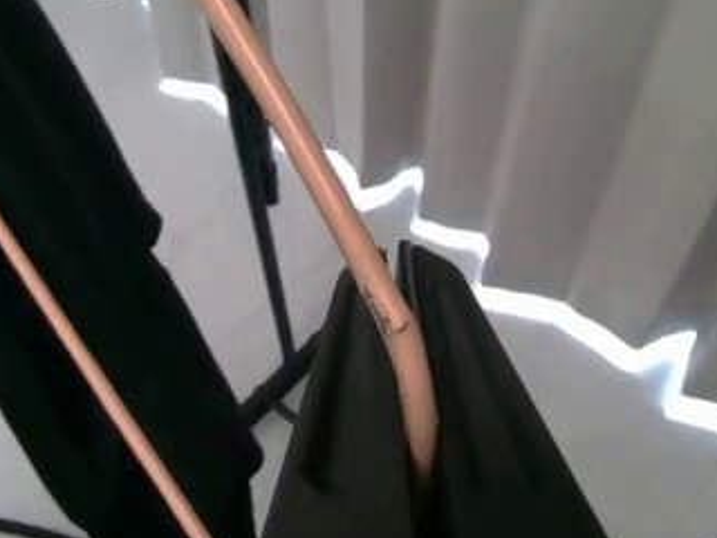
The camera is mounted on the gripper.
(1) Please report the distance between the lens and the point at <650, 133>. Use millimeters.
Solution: 1011
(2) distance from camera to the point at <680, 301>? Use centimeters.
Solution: 115
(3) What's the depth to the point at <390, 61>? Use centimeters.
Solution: 129
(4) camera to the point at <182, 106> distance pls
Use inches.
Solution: 67
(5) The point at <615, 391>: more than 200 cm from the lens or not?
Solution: Nope.
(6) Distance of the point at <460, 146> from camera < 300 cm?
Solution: Yep.
